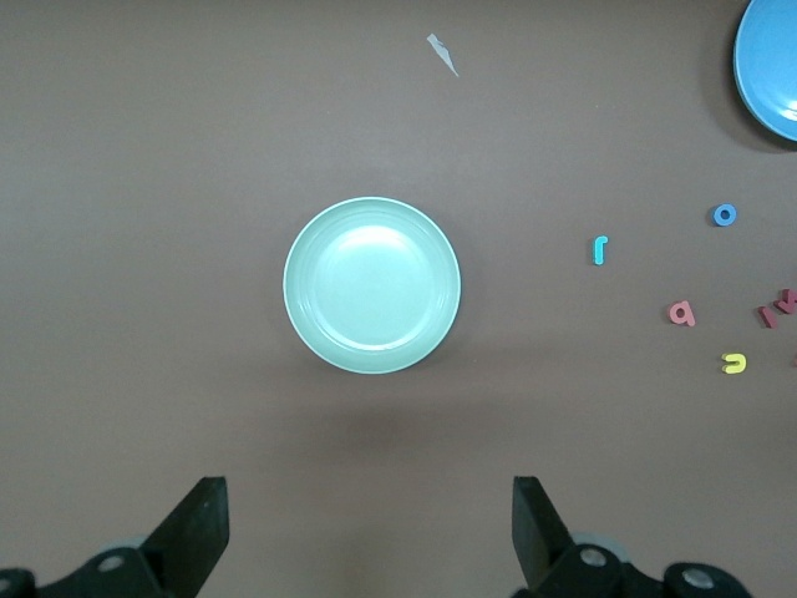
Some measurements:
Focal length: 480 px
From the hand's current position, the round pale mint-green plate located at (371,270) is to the left.
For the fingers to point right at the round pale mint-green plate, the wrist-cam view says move up.
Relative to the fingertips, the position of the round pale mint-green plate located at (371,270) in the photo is higher.
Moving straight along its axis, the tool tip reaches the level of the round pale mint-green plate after 39.6 centimetres.
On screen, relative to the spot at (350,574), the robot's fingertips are higher.
